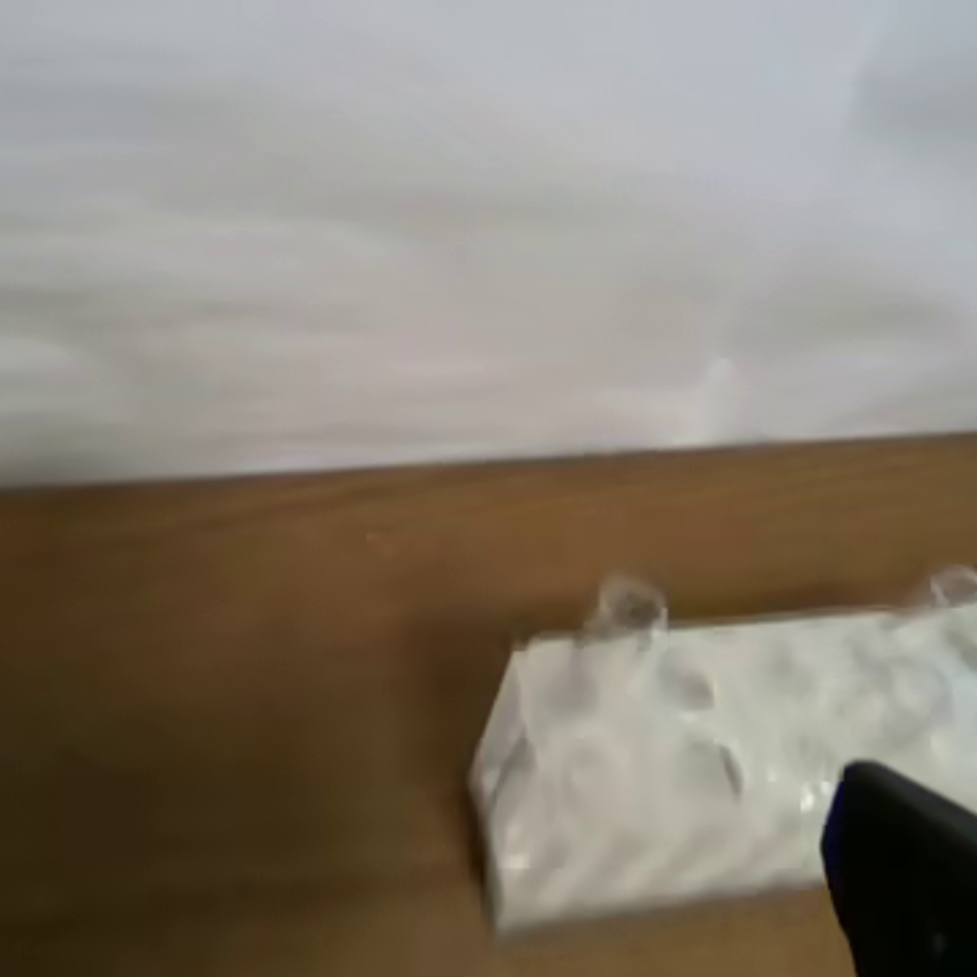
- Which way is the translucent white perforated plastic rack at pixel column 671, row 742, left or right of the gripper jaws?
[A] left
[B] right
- B
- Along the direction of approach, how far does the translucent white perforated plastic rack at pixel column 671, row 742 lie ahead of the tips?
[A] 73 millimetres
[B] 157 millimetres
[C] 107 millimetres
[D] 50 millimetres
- C
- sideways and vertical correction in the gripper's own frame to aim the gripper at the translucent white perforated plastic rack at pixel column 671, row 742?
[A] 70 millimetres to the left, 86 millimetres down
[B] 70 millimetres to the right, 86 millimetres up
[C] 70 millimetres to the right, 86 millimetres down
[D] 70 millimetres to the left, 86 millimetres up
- C
